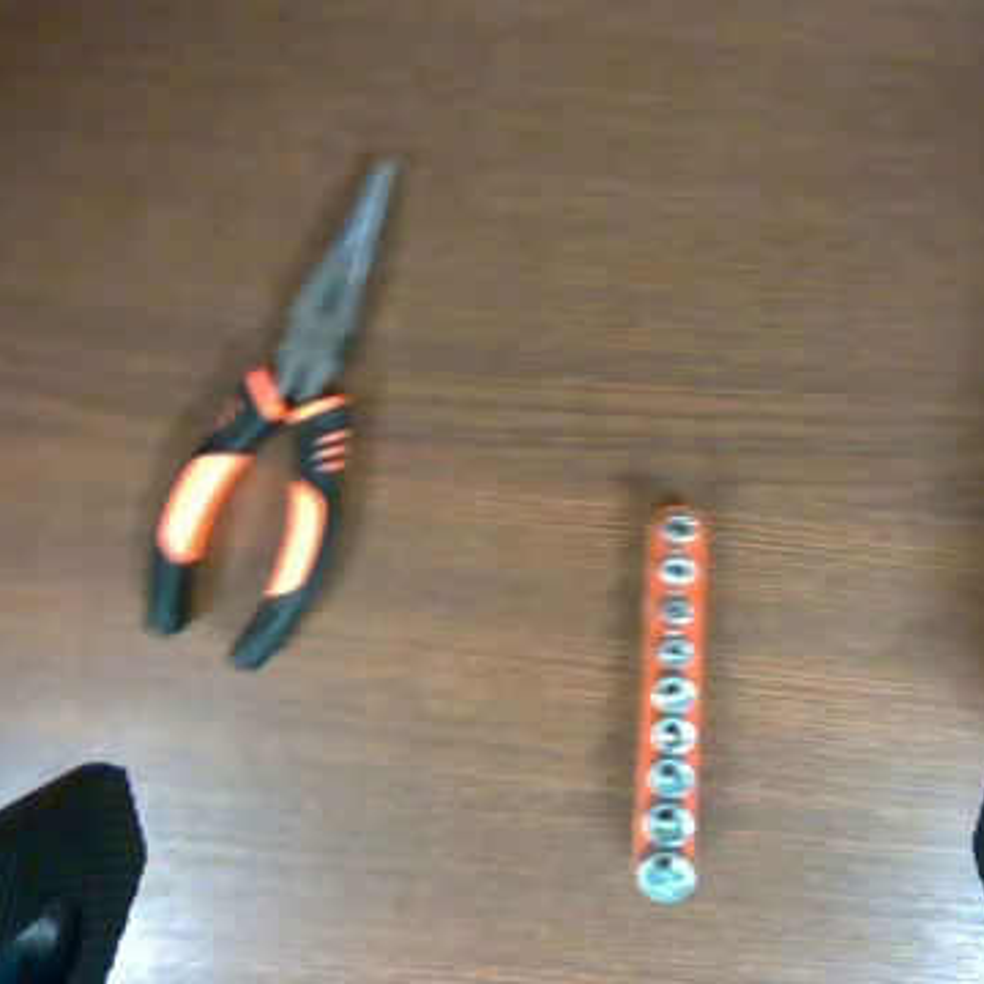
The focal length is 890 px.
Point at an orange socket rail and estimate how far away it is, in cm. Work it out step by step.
Location: (676, 586)
Opposite edges: (663, 900), (679, 504)
Span in the image = √((679 − 663)² + (900 − 504)²) = 396 px
Physical span ≈ 12.1 cm
Depth = focal length × physical span ÷ span in the image = 890 × 12.1 ÷ 396 = 27.2 cm
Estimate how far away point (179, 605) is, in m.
0.282
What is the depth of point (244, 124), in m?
0.293
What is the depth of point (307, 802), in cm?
29.4
